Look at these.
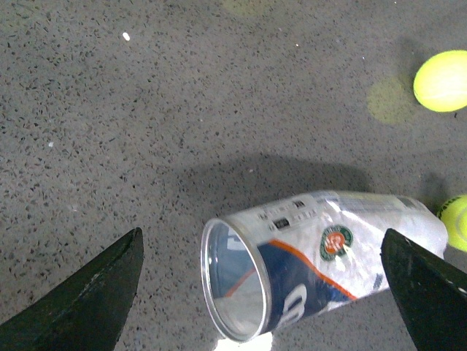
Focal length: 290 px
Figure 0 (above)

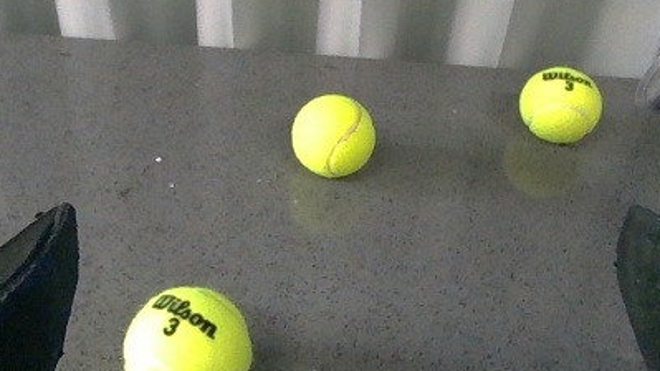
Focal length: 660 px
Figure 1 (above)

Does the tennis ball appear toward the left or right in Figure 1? left
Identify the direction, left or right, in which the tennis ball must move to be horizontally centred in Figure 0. left
